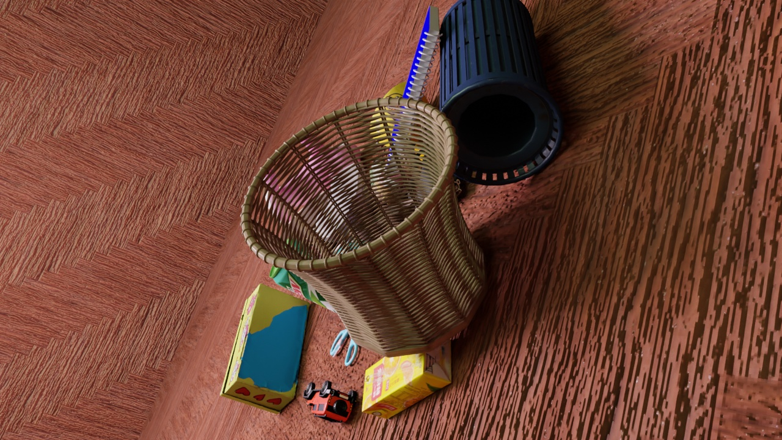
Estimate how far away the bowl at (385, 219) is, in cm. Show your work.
Edge pixels: (357, 237), (414, 202)
Physical size ≈ 10.4 cm
Size in the image = √((414 − 357)² + (237 − 202)²) = 67 px
Focal length ≈ 560 px
Distance from the camera = focal length × physical size / size in the image = 560 × 10.4 / 67 = 86.9 cm
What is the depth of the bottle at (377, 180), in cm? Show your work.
Edge pixels: (377, 162), (380, 199)
Physical size ≈ 6.9 cm
Size in the image = √((380 − 377)² + (199 − 162)²) = 37 px
Distance from the camera = focal length × physical size / size in the image = 560 × 6.9 / 37 = 104.4 cm
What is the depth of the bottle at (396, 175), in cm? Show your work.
Edge pixels: (398, 139), (398, 202)
Physical size ≈ 10.6 cm
Size in the image = 202 − 139 = 63 px
Distance from the camera = focal length × physical size / size in the image = 560 × 10.6 / 63 = 94.2 cm
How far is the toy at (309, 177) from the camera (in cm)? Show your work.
Edge pixels: (263, 179), (360, 179)
Physical size ≈ 20.8 cm
Size in the image = 360 − 263 = 97 px
Distance from the camera = focal length × physical size / size in the image = 560 × 20.8 / 97 = 120.1 cm
